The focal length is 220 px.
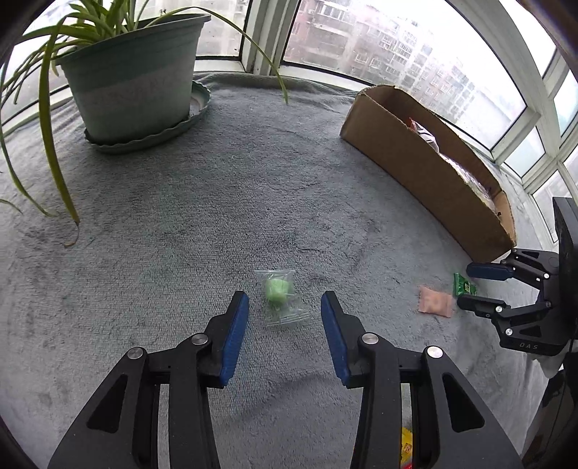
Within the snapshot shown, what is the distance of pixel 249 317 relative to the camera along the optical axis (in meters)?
0.123

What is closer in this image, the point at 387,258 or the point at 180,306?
the point at 180,306

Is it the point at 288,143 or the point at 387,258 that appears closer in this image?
the point at 387,258

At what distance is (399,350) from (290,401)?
0.239 ft

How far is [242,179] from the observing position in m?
0.171

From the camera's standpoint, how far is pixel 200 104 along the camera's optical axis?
205 millimetres

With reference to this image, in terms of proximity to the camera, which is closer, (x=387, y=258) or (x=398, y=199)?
(x=387, y=258)

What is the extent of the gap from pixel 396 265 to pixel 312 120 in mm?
192

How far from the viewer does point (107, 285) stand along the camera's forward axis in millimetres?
107

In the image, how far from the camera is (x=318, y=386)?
111mm

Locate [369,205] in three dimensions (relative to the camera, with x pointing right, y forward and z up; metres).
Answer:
(0.077, 0.191, 0.032)

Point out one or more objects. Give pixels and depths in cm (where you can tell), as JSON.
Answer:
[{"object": "potted plant", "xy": [134, 87], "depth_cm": 10.9}, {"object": "pink sachet", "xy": [435, 305], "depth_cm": 15.5}, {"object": "clear-wrapped green candy", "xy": [277, 290]}]

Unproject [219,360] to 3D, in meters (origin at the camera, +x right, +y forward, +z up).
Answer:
(-0.023, 0.068, -0.043)

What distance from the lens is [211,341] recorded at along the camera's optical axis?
2.92 inches

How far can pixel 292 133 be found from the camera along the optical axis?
0.714ft

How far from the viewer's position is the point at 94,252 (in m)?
0.113

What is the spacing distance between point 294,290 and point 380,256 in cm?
7.9

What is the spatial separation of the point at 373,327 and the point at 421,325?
0.166 feet
